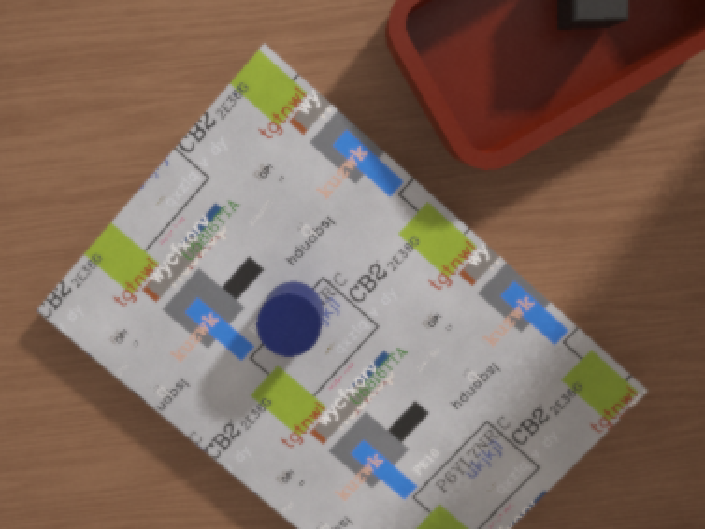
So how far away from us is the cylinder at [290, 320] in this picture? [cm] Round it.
I'd estimate 33 cm.
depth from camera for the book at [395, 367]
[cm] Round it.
Looks like 36 cm.
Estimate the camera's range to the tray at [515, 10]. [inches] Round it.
About 13 in.
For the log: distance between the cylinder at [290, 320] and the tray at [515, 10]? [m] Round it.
Roughly 0.17 m.
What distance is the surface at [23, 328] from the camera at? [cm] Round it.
Somewhere near 37 cm.
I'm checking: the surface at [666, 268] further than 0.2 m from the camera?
yes
